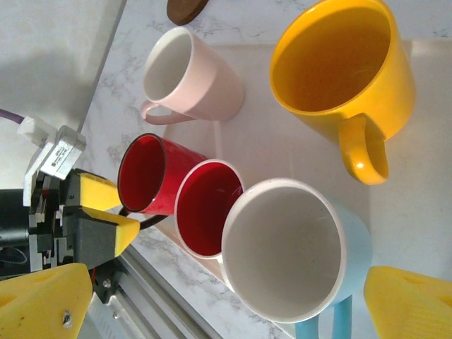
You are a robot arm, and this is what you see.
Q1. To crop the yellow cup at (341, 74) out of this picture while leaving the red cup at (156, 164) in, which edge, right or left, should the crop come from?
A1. right

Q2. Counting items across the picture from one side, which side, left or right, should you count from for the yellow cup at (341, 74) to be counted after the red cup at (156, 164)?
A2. left

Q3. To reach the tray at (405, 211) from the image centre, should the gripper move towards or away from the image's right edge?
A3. towards

